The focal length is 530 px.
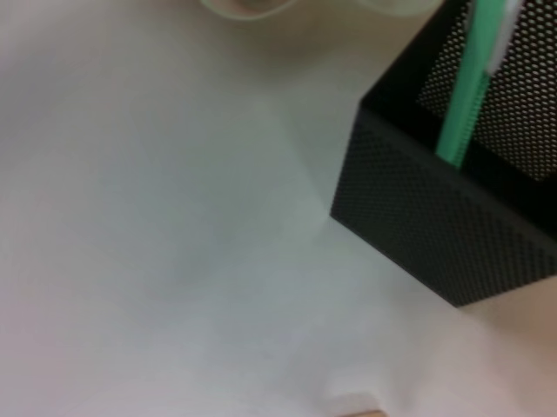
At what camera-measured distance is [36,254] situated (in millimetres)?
242

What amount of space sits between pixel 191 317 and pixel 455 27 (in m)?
0.160

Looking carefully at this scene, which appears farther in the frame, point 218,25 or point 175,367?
point 218,25

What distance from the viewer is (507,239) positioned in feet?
0.498

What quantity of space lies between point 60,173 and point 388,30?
17.9 cm

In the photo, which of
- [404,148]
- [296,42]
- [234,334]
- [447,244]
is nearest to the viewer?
[404,148]

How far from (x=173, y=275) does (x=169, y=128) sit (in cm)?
7.4

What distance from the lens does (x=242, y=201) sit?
0.249 metres

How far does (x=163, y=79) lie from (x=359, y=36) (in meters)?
0.103

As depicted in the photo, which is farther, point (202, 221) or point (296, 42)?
point (296, 42)

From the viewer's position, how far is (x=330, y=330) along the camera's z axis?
0.232 meters

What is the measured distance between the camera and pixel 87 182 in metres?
0.252

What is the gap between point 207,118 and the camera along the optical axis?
26.2 cm

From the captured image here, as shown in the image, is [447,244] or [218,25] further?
[218,25]

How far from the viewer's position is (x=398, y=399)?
225mm

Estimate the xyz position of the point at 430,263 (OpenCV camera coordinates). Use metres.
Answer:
(0.058, 0.022, 0.212)

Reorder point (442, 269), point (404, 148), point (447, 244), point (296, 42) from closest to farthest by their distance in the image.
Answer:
point (404, 148)
point (447, 244)
point (442, 269)
point (296, 42)

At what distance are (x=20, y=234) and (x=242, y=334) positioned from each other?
0.369 feet

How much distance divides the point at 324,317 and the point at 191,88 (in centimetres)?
13.1

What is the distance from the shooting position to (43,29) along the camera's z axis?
10.87 inches

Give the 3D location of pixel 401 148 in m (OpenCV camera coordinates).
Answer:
(0.033, -0.017, 0.149)

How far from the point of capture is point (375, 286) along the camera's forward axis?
23.8 cm

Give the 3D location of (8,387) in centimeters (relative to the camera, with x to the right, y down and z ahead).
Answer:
(-11.7, 7.6, 22.6)
